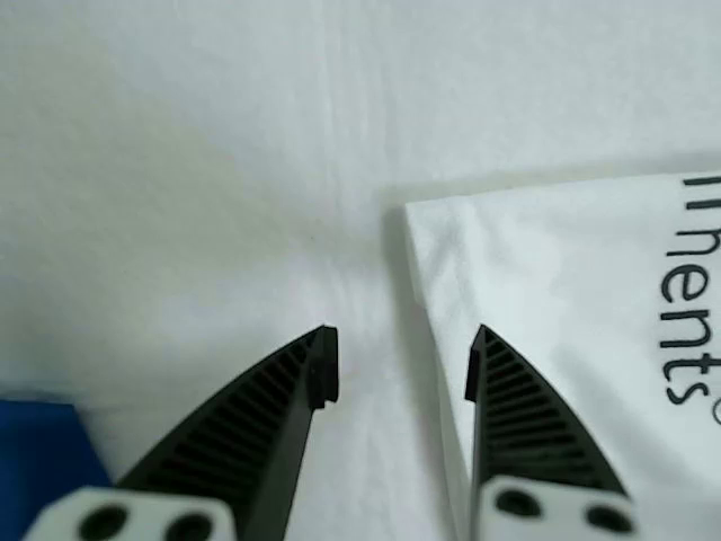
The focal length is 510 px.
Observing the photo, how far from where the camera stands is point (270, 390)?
0.356 feet

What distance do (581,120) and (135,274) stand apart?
0.434ft

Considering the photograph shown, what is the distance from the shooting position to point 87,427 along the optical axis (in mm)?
172

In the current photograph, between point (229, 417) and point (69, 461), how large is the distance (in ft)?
0.353

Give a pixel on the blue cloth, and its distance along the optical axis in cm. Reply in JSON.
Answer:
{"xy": [34, 441], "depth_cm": 16.5}

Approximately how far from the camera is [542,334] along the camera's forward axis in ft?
0.505

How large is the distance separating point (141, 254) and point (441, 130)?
0.093m

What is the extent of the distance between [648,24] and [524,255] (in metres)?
0.064

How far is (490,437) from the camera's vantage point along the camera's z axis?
0.091m

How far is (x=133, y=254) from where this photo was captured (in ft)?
0.492

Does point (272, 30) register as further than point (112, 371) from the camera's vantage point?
No

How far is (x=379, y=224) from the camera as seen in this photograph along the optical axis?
14.4 centimetres

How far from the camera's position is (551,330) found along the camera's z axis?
0.153 meters

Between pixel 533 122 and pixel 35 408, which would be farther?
pixel 35 408

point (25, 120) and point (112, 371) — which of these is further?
point (112, 371)

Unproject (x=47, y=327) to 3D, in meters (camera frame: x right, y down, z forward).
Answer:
(-0.097, 0.018, 0.159)

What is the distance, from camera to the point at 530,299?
0.493 ft

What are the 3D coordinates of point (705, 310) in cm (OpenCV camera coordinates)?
(10.1, 1.2, 14.9)
